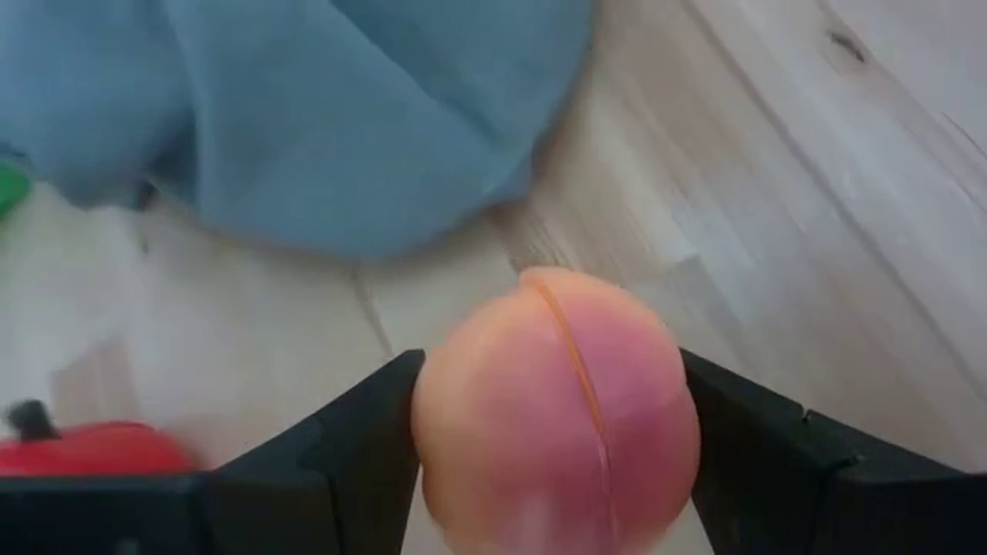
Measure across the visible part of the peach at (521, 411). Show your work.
Actual span: about 4.5 cm
Edges: (412, 411), (694, 411)
Span in the image = 694 - 412 = 282 px
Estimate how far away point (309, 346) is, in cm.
15.6
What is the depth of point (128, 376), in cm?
17.5
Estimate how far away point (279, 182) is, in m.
0.126
